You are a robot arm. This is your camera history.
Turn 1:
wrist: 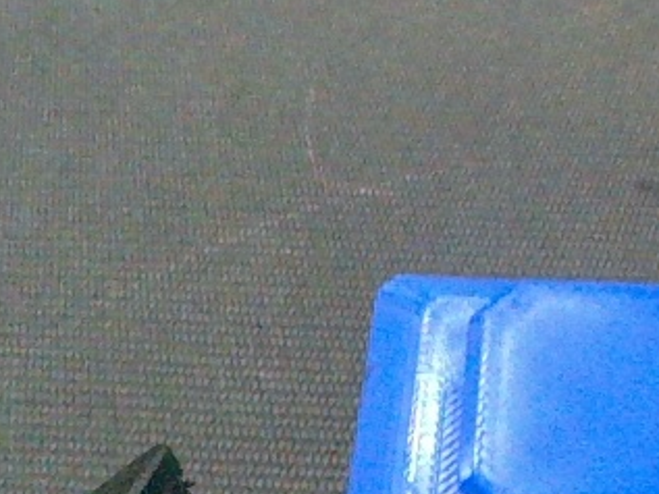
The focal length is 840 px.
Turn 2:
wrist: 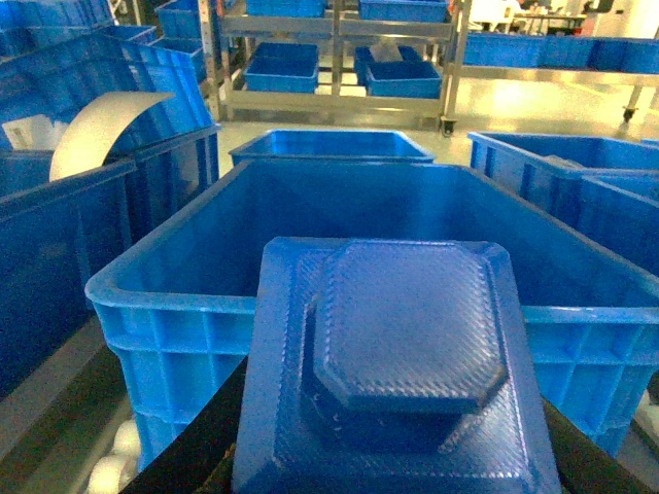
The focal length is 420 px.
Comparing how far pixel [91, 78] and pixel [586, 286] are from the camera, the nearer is pixel [586, 286].
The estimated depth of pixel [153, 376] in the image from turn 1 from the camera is 17.2cm.
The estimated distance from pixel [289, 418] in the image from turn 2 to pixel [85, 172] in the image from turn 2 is 49.4cm.
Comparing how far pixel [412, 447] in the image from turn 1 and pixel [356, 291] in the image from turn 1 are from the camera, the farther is pixel [356, 291] in the image from turn 1.
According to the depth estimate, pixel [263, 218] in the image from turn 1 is 19.5cm from the camera.
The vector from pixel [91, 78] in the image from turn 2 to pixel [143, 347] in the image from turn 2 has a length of 53.2cm.
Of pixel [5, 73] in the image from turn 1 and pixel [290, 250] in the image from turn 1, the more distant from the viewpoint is pixel [5, 73] in the image from turn 1.
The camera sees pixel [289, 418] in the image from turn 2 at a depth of 5.9cm.
